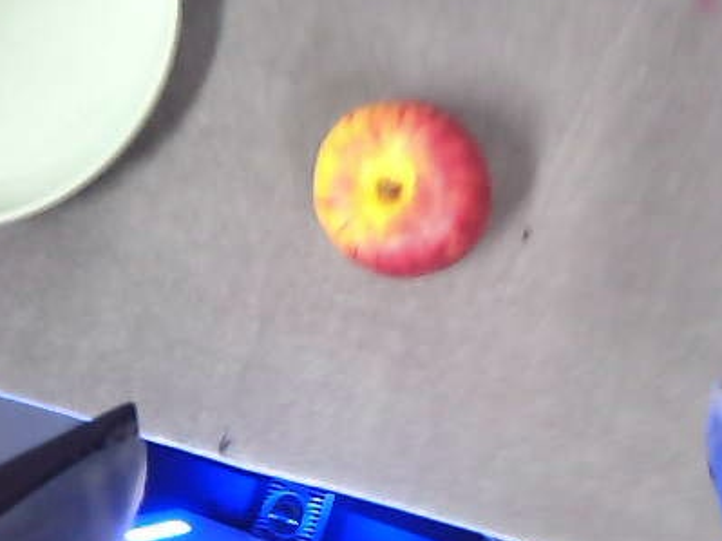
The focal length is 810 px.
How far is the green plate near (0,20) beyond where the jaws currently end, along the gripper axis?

30.3 cm

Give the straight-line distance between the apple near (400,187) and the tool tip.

18.4 cm

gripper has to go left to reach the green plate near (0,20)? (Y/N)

Y

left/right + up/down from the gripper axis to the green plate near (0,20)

21.1 cm to the left / 4.1 cm up

